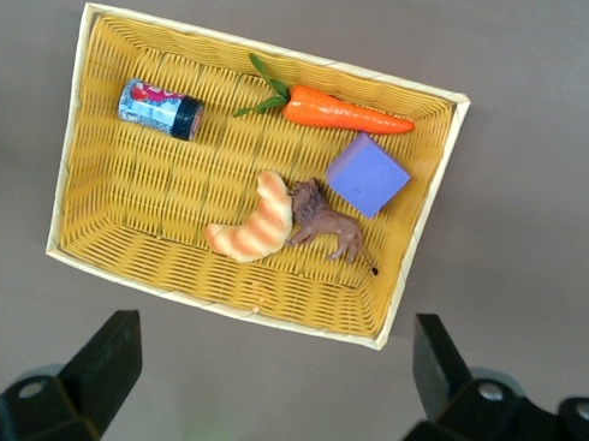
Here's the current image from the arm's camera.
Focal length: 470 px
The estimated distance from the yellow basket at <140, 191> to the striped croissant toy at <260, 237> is 15.7 centimetres.
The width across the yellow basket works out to 38.1 centimetres.
